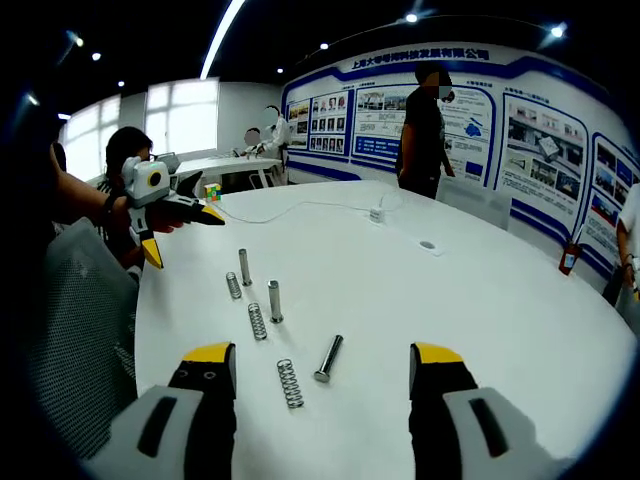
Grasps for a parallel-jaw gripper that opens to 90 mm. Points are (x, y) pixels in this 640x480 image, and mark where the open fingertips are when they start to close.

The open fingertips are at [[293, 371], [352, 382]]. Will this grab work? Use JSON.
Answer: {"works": true}

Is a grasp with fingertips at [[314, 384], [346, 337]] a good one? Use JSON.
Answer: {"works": true}

